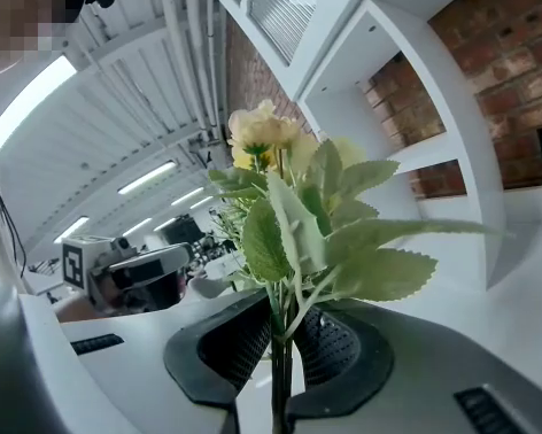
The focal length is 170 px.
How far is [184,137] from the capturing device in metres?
2.717

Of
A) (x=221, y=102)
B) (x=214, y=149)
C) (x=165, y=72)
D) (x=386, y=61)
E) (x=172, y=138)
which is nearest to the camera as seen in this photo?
(x=386, y=61)

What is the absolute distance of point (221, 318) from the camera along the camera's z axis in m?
0.072

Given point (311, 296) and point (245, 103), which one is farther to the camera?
point (245, 103)

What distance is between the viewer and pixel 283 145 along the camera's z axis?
0.386 ft

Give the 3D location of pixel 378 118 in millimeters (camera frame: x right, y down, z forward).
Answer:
(322, -294, 421)

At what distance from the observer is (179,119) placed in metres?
2.448

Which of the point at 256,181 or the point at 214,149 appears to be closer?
the point at 256,181

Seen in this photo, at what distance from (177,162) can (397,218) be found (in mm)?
3594

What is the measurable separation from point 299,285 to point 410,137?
61.2 cm

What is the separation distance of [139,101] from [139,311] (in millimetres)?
2541

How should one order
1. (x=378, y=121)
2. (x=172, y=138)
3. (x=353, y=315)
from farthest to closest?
(x=172, y=138) → (x=378, y=121) → (x=353, y=315)

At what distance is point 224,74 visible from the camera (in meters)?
1.556

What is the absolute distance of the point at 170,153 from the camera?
3116 millimetres

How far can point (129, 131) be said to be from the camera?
6.479 ft

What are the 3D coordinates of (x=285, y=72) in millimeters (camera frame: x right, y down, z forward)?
(31, -350, 343)

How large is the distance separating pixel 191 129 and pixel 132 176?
144.0 cm

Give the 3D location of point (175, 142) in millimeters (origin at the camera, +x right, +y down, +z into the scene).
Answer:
(-1705, -1279, 2706)

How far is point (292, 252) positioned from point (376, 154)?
46.9cm

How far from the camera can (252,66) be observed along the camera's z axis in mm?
1017

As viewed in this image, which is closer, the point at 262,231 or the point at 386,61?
the point at 262,231

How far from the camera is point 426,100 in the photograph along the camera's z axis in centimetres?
31.1

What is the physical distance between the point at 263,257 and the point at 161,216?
4373 millimetres
